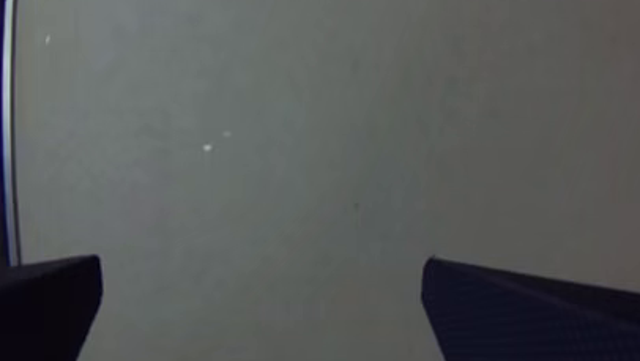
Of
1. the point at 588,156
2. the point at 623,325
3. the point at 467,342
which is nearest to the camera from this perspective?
the point at 623,325

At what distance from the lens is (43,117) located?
64.3cm

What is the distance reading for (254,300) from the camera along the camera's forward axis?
0.633 meters

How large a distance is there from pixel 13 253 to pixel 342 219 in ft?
1.416

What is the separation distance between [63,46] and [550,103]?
629 mm

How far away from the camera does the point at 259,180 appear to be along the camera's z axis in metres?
0.636

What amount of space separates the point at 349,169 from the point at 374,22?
0.589 feet

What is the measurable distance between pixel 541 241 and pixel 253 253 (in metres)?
0.349

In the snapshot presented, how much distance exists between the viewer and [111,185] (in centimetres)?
63.9

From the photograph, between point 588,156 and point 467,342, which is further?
point 588,156

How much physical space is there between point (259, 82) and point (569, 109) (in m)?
0.388

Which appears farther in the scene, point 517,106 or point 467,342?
point 517,106

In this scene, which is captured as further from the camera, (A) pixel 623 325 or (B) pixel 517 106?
(B) pixel 517 106

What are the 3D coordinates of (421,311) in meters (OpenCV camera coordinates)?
(0.122, 0.156, 0.630)

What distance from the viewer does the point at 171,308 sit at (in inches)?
24.97

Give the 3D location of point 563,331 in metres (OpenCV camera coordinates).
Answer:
(0.033, 0.021, 0.067)

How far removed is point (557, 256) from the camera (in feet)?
2.057

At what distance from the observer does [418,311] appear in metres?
0.630

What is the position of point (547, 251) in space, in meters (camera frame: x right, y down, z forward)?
(0.280, 0.091, 0.627)

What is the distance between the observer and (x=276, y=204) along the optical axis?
635 mm

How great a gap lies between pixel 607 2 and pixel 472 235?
1.192ft

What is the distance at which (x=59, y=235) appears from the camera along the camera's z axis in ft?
2.096

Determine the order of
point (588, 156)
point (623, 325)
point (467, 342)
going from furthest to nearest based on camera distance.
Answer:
point (588, 156), point (467, 342), point (623, 325)
